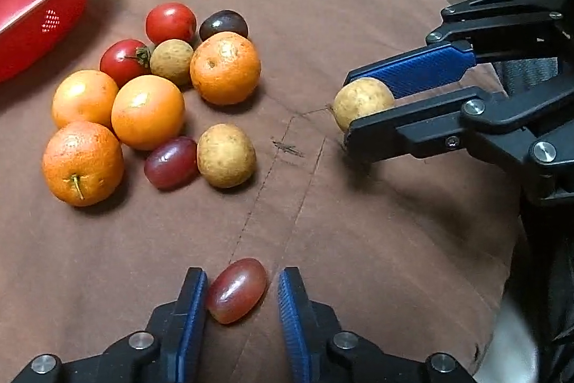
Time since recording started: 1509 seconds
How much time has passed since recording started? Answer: 1509 seconds have passed since recording started.
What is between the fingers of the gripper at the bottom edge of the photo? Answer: A reddish grape-like fruit
How wide should I open the fingers to get around the lone red grape @ column 237, row 298? No need to be exact. Answer: 21 millimeters
Can u tell how long the lone red grape @ column 237, row 298 is
No need to be exact. Answer: 31 millimeters
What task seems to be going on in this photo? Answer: Picking up and sorting fruit
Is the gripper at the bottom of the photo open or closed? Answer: It is open, with its two fingers apart.
